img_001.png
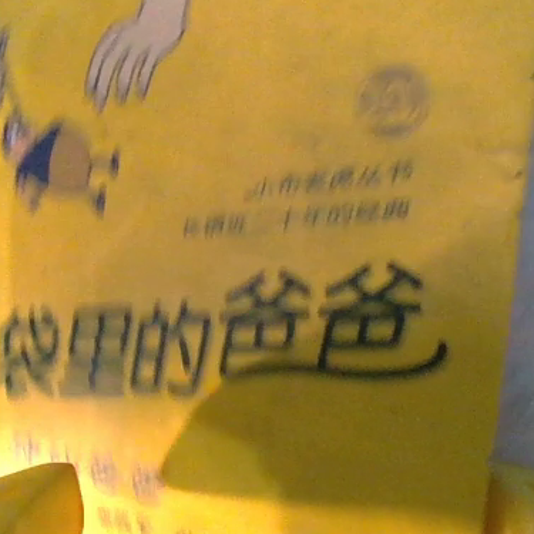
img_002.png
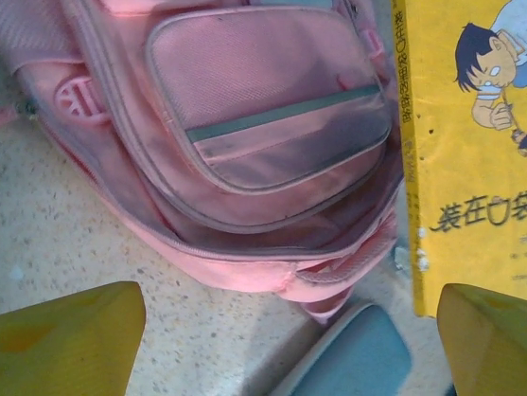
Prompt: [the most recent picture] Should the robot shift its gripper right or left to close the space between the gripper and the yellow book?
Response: Right

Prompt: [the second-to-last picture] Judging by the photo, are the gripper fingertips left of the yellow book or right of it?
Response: Right

